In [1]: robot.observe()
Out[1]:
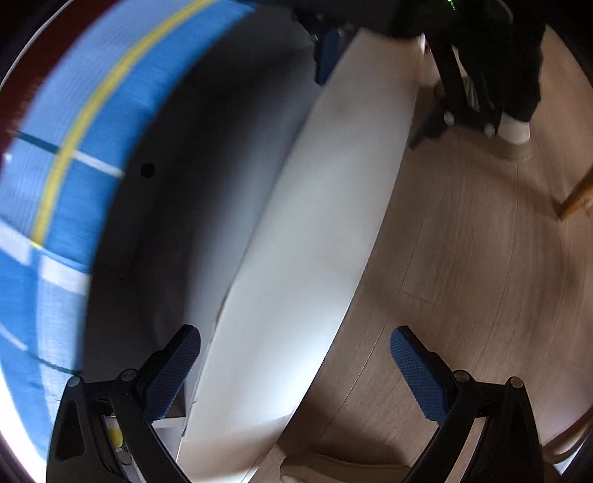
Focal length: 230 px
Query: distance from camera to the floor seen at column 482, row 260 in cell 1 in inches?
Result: 10.7 in
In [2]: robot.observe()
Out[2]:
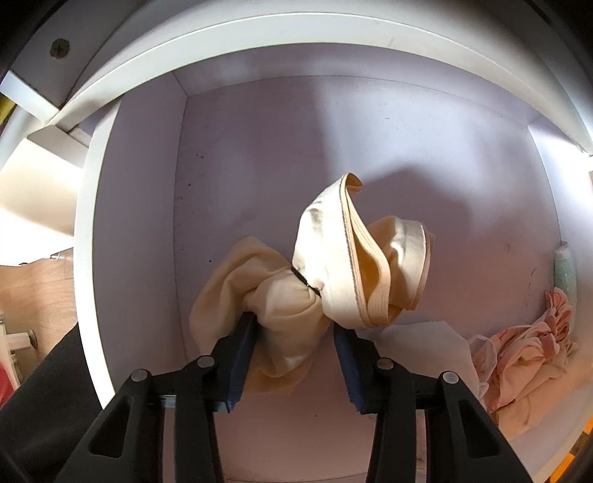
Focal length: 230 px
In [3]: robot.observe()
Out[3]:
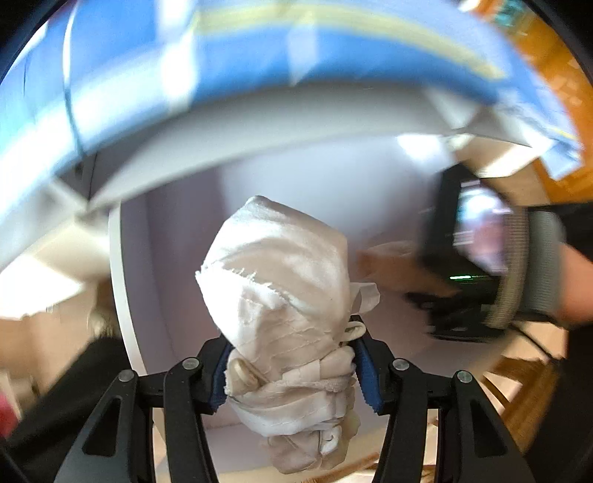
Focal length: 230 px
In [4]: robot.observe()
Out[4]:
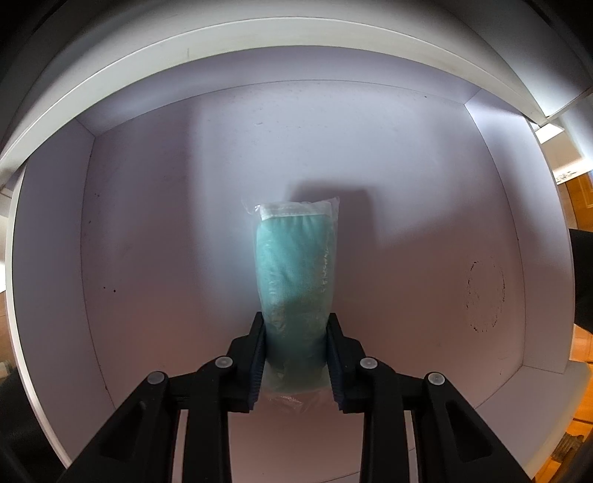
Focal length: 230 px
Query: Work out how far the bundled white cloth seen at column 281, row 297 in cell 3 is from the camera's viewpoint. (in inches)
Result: 3.0 in
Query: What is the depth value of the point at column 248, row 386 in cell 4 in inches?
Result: 2.5 in
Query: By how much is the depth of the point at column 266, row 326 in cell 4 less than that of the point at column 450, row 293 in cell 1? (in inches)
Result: 7.8 in
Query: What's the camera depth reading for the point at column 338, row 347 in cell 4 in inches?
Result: 3.3 in
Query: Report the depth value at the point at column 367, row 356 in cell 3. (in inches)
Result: 3.2 in
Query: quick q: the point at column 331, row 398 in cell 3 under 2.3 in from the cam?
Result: No
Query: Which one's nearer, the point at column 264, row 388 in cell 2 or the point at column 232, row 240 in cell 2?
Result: The point at column 264, row 388 in cell 2
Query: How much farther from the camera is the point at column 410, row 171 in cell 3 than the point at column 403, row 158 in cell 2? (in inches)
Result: 4.4 in
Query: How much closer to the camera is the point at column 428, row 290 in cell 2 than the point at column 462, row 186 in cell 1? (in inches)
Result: 6.8 in
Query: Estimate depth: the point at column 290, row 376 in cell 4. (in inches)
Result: 3.8 in
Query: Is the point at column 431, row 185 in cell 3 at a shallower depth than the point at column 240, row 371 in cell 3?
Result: No
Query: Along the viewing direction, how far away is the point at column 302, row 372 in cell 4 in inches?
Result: 3.8 in
